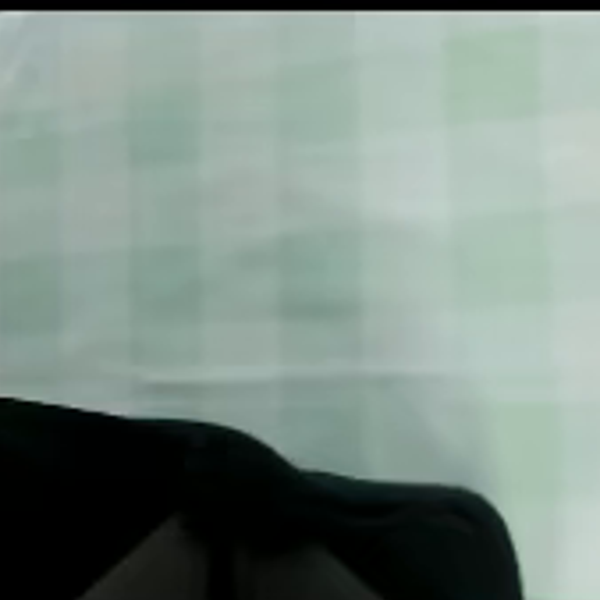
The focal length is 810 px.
### Guess how far the point at (278, 410) is from the lens.
A) 75.0 centimetres B) 38.0 centimetres C) 148.2 centimetres
B)

### Guess how far the point at (505, 186) is from the lens.
A) 16.6 centimetres B) 36.5 centimetres
B)

### Guess how far the point at (388, 172) is from the lens.
A) 82.6 centimetres B) 38.0 centimetres C) 17.4 centimetres
B)

### Guess how far the point at (541, 580) is from the lens.
A) 34.0 centimetres B) 15.9 centimetres
A)

### Guess how far the point at (587, 161) is from the lens.
A) 35.8 centimetres B) 76.2 centimetres
A)

### Guess how far the point at (488, 143) is from the lens.
A) 52.9 centimetres B) 108.4 centimetres C) 36.9 centimetres D) 75.7 centimetres
C)

